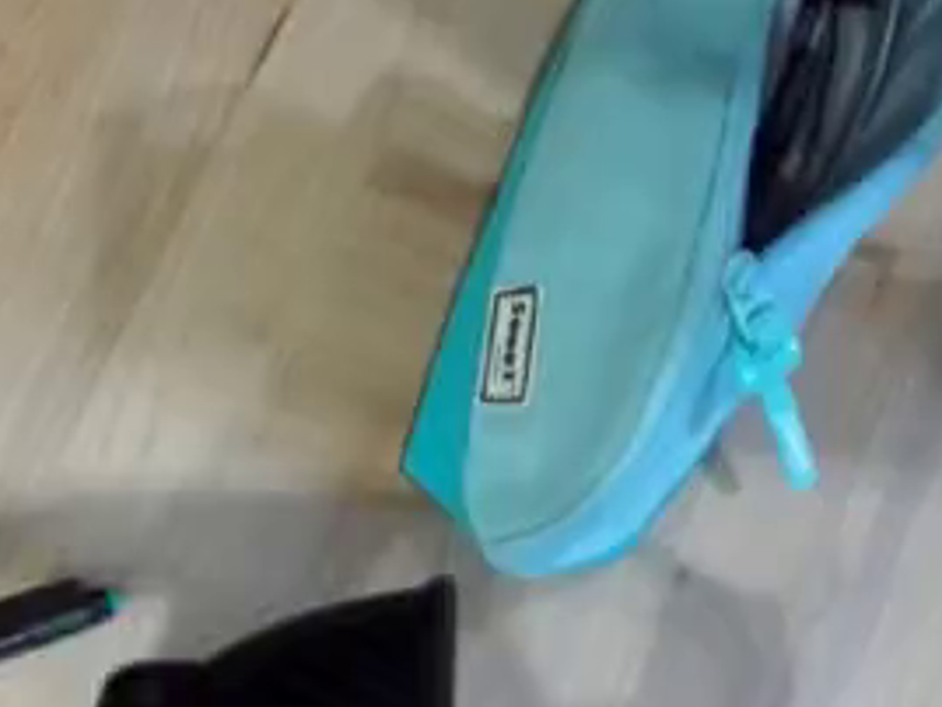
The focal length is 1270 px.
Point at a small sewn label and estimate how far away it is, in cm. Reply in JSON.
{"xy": [513, 323], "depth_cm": 35.5}
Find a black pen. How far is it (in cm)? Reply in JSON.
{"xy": [5, 628], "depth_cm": 36.2}
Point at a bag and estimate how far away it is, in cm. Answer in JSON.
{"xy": [768, 61], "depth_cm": 33.5}
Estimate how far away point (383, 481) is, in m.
0.390
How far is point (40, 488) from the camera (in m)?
0.375
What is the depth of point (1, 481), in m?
0.374
